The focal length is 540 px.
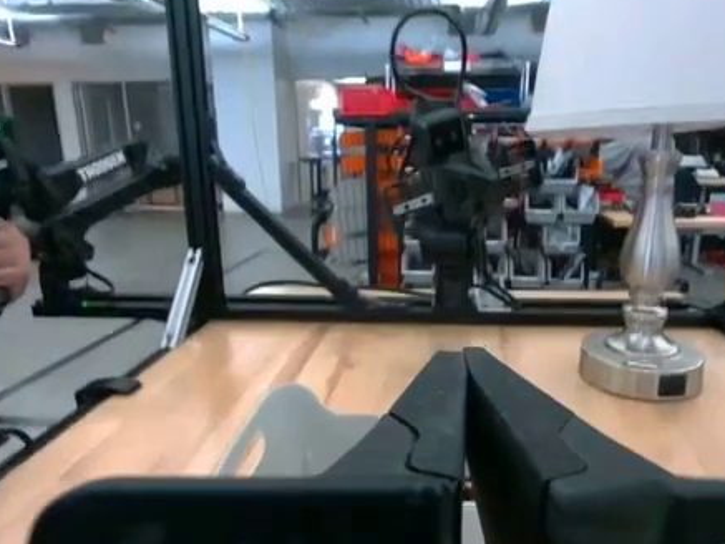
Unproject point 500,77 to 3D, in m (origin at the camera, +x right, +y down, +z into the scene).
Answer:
(0.949, -1.336, 3.613)

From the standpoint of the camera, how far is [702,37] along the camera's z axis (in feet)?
1.313

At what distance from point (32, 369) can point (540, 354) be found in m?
2.833

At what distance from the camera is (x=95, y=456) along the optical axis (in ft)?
1.518

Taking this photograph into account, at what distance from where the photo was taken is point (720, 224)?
2.024 metres

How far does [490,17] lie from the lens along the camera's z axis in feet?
15.090

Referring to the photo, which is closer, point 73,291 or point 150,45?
point 73,291

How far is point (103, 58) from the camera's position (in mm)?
4957

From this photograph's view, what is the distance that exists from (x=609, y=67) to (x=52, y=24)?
18.567 feet

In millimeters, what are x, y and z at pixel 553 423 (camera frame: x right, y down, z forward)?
(25, 20, 68)

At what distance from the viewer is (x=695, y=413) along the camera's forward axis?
0.482 meters

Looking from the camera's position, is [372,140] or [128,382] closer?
[128,382]

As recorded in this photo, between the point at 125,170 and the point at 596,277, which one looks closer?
the point at 125,170

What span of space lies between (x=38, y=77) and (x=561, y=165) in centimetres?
476.7

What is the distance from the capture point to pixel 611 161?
7.243 ft

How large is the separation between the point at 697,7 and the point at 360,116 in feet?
7.526

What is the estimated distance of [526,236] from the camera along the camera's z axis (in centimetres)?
231.1

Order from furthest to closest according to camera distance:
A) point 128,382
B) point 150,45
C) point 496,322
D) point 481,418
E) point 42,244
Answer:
point 150,45 > point 42,244 > point 496,322 > point 128,382 > point 481,418

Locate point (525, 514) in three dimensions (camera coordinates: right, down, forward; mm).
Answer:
(19, 29, 62)

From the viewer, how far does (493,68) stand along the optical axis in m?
3.625

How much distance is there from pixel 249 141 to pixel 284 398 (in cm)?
497.0

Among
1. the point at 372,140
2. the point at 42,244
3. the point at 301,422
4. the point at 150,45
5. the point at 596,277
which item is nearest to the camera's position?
the point at 301,422

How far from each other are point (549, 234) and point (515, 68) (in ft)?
6.210
